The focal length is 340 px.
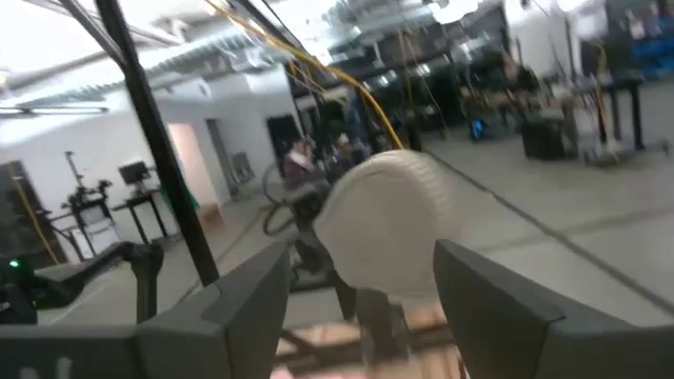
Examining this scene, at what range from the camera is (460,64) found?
5757 millimetres

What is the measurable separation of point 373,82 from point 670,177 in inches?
157.46

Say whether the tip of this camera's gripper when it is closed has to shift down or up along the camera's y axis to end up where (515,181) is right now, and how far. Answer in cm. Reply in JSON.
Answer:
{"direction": "up", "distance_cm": 15.7}

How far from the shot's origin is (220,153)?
647.2 centimetres

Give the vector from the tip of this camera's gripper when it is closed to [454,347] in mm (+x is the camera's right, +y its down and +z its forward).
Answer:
(278, 356, 705)

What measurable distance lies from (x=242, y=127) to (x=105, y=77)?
86.57 inches

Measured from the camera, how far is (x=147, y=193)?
5559 millimetres

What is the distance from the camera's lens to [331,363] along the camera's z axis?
2.814 ft

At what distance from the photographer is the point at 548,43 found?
198.94 inches

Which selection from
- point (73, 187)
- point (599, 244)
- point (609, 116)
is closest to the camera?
point (599, 244)

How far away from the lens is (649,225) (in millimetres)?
2666

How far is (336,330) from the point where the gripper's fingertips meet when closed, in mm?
964

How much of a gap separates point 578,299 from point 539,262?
0.519 meters

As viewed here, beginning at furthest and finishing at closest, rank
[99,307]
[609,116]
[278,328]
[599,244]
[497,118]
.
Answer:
[497,118]
[609,116]
[99,307]
[599,244]
[278,328]

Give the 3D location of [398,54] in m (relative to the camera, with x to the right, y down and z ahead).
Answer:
(1.088, -2.325, 5.738)

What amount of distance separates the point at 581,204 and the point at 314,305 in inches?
110.49

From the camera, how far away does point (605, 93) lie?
4.381 metres

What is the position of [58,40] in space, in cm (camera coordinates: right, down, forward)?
(-328.5, -180.8, 402.9)

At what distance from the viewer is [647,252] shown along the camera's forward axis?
2.380m

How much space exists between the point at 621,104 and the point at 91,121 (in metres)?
7.631

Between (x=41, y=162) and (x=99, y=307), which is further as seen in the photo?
(x=41, y=162)

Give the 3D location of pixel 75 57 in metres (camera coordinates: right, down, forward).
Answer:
(-3.402, -1.772, 4.442)

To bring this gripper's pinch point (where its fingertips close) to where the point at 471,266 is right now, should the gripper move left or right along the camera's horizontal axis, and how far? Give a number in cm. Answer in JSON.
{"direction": "right", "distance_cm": 2.4}

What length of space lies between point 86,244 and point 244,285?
6379mm

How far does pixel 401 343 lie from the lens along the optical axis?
84.1 centimetres

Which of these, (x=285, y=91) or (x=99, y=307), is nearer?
(x=99, y=307)

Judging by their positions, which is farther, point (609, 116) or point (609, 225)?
point (609, 116)
